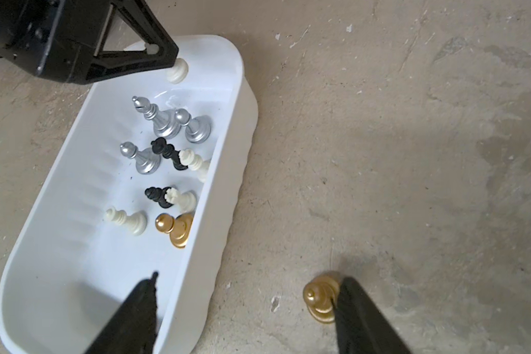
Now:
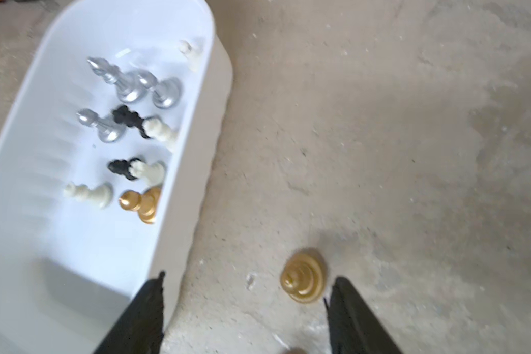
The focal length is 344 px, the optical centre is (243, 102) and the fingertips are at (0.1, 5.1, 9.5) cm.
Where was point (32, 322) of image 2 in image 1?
[69, 339]
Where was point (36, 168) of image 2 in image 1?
[79, 196]
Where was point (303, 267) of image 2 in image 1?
[325, 288]
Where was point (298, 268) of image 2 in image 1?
[320, 288]
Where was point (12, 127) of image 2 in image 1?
[62, 160]
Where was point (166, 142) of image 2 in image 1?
[197, 171]
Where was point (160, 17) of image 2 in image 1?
[195, 62]
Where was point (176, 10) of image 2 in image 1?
[209, 56]
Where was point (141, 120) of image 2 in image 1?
[176, 152]
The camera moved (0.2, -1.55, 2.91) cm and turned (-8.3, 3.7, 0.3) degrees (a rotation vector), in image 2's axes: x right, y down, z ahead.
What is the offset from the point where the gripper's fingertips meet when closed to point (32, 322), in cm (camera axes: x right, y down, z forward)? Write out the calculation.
Match in image 1: (69, 339)
Lens distortion: small
Without the rotation = (69, 339) rotated by (8.3, -3.7, -0.3) degrees = (57, 279)
Parallax in y = 279 - 322 = -43 px
Pixels from centre = 279 - 102 = 177 px
Depth = (focal length * move down - pixels from centre * move ahead) / parallax = (344 * (-1.55) - 177 * 2.91) / (-43) = (-533.2 - 515.07) / (-43) = -1048.27 / (-43) = 24.4 cm
Right of the camera: about -15.0 cm
Down from the camera: about 14.6 cm
Offset = (right, down, depth) - fingertips = (-15.0, 14.6, 24.4) - (0.1, 5.1, 9.5) = (-15.1, 9.5, 14.9) cm
Between the fingers? no
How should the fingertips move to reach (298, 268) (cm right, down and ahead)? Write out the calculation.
Match in image 1: (320, 288)
Lens distortion: small
Without the rotation = (320, 288) rotated by (8.3, -3.7, -0.3) degrees = (294, 226)
Parallax in y = 226 - 268 = -42 px
Pixels from centre = 226 - 102 = 124 px
Depth = (focal length * move down - pixels from centre * move ahead) / parallax = (344 * (-1.55) - 124 * 2.91) / (-42) = (-533.2 - 360.84) / (-42) = -894.04 / (-42) = 21.3 cm
Right of the camera: about 3.4 cm
Down from the camera: about 9.6 cm
Offset = (right, down, depth) - fingertips = (3.4, 9.6, 21.3) - (0.1, 5.1, 9.5) = (3.3, 4.5, 11.8) cm
Between the fingers? no
